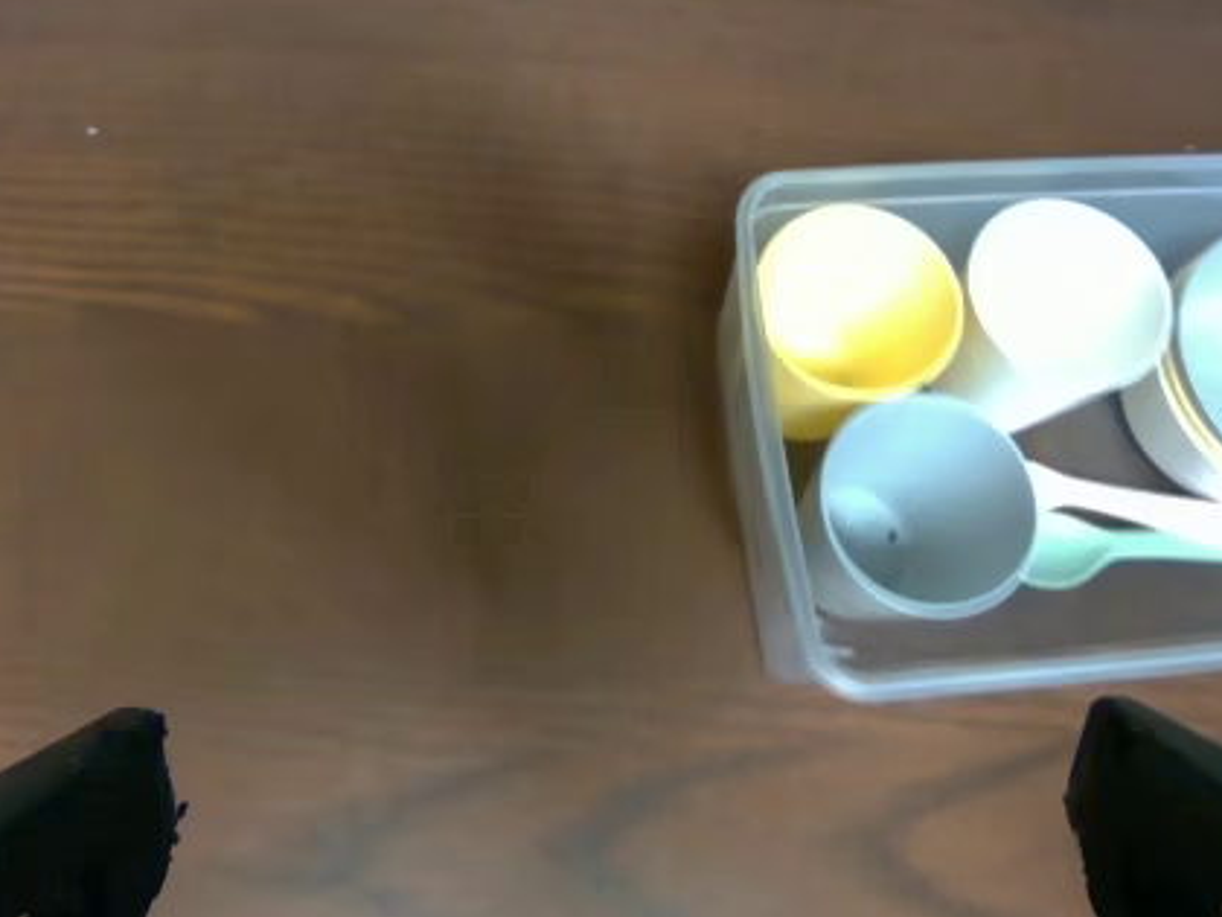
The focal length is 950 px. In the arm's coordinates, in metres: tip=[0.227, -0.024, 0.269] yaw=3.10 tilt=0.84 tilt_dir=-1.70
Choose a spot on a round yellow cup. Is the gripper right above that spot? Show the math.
Round yellow cup: pixel (859, 280)
Where the gripper would land: (524, 781)
Offset right in the image ≈ 0.122 m
Offset up in the image ≈ 0.185 m
Image right, in the arm's axes = (cos(yaw), sin(yaw)) = (cos(3.10), sin(3.10)) = (-0.999, 0.042)
Image up, in the arm's axes = (-sin(yaw), cos(yaw)) = (-0.042, -0.999)
Move = offset right · image right + offset up · image up = 0.122 · (-0.999, 0.042) + 0.185 · (-0.042, -0.999) = (-0.130, -0.180) m
New position = tip + move = (0.227, -0.024) + (-0.130, -0.180) = (0.097, -0.204) m
Distance to move = √((-0.130)² + (-0.180)²) = 0.222 m
Lined up (within 0.02 m)? 0.222 ≥ 0.02, so no
